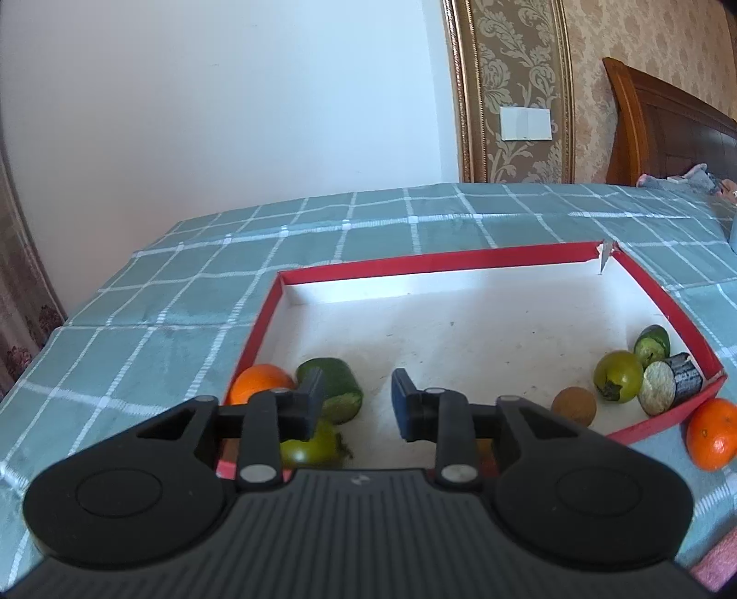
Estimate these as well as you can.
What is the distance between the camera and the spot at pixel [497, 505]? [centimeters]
Roughly 4.9cm.
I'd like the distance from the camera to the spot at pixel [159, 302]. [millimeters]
352mm or so.
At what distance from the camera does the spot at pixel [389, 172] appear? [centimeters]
It's about 83.5cm away.
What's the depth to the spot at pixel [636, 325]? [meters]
Around 0.216m.
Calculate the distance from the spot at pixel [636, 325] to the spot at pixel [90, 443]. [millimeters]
About 445mm.
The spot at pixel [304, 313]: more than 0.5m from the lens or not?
nope
